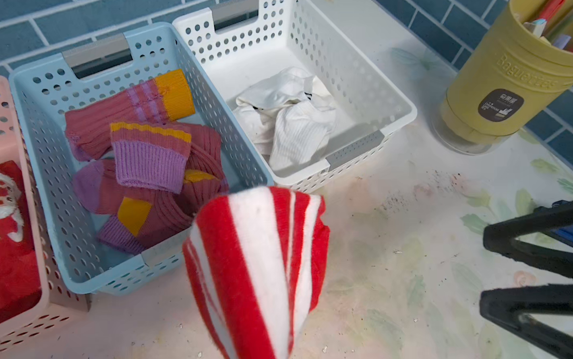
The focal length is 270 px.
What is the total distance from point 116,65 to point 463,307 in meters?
0.546

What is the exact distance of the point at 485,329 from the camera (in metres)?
0.317

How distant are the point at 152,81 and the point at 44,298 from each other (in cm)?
27.3

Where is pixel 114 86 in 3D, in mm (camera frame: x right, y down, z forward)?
(-253, -124, 396)

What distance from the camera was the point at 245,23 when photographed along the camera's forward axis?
466mm

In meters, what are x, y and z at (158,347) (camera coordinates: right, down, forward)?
(-0.137, 0.167, 0.260)

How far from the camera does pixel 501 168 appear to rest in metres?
0.444

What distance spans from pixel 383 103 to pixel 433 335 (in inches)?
10.69

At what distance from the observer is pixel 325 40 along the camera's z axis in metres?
0.444

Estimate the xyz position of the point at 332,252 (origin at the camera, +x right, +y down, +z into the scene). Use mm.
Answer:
(56, 88, 339)

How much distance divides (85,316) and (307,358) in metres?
0.248

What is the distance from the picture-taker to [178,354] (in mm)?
259

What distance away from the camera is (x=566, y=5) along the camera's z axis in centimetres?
37.9

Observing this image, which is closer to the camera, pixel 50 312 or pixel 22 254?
pixel 50 312

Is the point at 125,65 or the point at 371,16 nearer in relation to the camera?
the point at 125,65

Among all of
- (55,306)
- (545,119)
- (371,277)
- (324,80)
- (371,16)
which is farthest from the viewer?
(371,16)

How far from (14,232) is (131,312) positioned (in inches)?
5.85

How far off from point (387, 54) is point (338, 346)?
19.16 inches

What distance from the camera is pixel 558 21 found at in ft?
1.266

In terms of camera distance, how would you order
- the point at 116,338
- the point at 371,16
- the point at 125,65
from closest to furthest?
the point at 116,338 → the point at 125,65 → the point at 371,16

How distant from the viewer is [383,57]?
54.7 centimetres

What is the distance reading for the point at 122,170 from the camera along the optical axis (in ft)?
0.803

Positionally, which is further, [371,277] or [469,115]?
[469,115]
